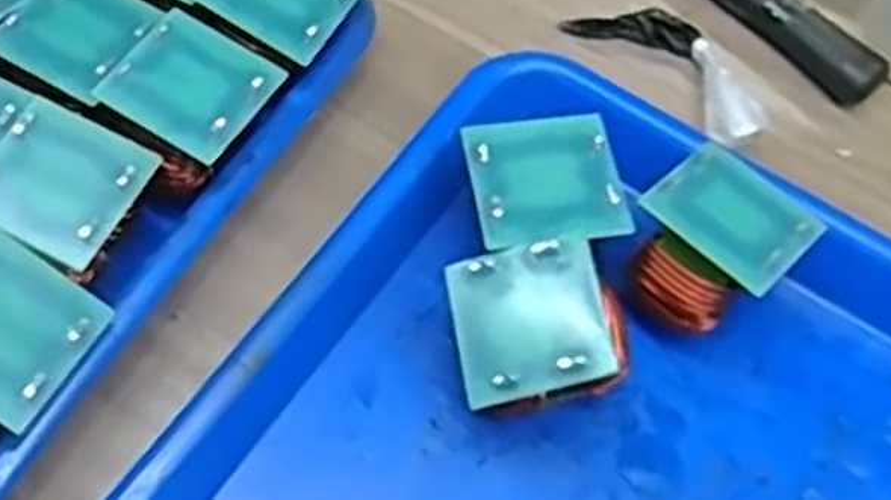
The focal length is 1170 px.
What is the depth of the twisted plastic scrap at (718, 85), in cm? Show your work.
Opposite edges: (578, 18), (748, 138)
True size ≈ 8.1 cm
Apparent size = sqrt((748 - 578)^2 + (138 - 18)^2) = 208 px
Depth = focal length * true size / apparent size = 1170 * 8.1 / 208 = 45.6 cm
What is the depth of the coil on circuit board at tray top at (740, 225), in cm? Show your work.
Opposite edges: (769, 181), (643, 308)
True size ≈ 5.9 cm
Apparent size = sqrt((769 - 643)^2 + (308 - 181)^2) = 179 px
Depth = focal length * true size / apparent size = 1170 * 5.9 / 179 = 38.6 cm
